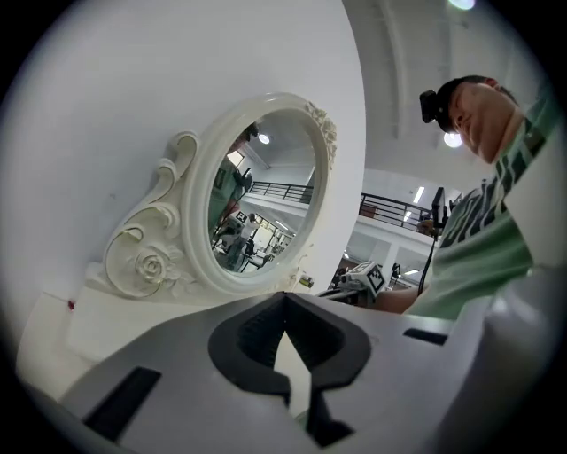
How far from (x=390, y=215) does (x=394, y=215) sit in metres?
0.120

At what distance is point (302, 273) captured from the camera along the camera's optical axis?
625 millimetres

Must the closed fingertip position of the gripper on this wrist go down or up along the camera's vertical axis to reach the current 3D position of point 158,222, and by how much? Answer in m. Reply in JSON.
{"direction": "up", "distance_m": 0.061}

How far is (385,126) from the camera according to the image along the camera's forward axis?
220.6cm

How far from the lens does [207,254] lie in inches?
10.35

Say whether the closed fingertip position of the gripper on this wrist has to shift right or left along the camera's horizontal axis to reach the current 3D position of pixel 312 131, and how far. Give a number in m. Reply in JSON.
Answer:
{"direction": "right", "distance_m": 0.099}

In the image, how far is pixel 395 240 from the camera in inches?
80.29

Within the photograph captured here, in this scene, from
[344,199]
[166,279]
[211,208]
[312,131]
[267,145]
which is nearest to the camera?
[166,279]

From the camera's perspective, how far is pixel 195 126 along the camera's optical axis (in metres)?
0.166

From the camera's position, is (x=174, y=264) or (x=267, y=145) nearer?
(x=174, y=264)

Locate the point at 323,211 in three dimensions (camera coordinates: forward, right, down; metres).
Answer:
(0.608, 0.193, -0.071)

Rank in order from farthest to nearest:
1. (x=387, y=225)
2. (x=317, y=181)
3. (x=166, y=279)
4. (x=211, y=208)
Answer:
(x=387, y=225) → (x=317, y=181) → (x=211, y=208) → (x=166, y=279)

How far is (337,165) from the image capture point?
0.594m

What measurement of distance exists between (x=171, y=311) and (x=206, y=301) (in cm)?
9.0

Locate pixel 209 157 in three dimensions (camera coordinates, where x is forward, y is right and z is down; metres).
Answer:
(0.201, -0.128, -0.121)

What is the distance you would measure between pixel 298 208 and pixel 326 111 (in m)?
0.414

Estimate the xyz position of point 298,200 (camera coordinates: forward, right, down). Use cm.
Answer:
(54.9, 6.4, -10.8)

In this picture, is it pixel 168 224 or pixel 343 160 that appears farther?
pixel 343 160

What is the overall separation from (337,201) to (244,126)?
0.611 m

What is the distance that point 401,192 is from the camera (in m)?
2.887

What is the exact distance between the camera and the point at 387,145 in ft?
8.278

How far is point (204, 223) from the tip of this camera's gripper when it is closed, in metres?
0.215

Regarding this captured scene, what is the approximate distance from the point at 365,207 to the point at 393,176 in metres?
1.177

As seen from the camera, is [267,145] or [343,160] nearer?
[267,145]

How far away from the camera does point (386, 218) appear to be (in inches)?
119.18

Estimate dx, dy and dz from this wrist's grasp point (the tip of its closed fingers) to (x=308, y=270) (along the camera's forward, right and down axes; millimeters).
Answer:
(560, 128, 177)

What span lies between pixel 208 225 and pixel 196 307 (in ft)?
0.654
